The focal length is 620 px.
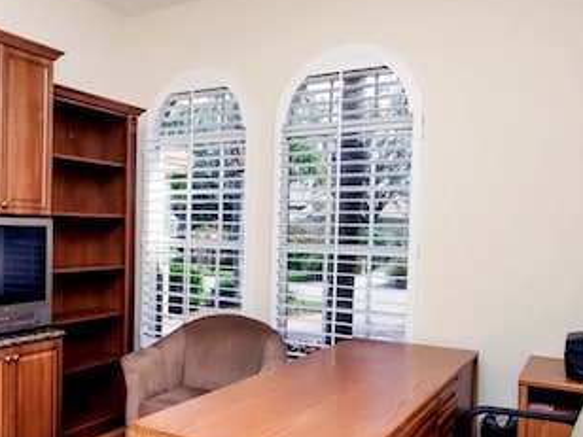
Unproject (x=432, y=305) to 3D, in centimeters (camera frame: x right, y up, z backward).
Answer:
(77, -50, -373)

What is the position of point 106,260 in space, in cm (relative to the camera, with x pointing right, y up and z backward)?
(-134, -30, -437)

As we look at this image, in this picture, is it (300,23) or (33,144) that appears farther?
(300,23)

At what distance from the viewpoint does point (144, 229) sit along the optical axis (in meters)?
4.55

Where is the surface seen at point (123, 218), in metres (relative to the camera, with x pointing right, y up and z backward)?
(-1.18, 0.00, -4.26)

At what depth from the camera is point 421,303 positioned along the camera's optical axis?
3.75m

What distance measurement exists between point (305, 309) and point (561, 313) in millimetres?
1374

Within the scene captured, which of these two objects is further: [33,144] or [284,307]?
[284,307]

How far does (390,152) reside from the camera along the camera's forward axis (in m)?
3.82

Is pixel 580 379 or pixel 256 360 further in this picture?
pixel 256 360

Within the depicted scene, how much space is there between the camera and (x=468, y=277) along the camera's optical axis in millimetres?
3666

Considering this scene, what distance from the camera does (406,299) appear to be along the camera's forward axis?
3.77m

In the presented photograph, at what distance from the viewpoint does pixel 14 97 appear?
3130mm

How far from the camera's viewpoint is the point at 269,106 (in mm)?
4192

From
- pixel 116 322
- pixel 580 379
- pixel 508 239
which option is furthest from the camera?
pixel 116 322

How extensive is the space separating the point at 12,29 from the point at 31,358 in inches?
82.4

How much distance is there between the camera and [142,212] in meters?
4.56

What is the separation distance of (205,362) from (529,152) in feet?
6.99

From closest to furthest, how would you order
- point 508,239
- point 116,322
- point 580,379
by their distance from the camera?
1. point 580,379
2. point 508,239
3. point 116,322

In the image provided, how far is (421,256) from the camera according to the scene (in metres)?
3.75

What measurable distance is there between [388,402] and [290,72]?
7.99 ft

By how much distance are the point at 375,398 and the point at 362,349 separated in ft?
3.36

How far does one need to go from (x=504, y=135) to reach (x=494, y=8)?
69 centimetres
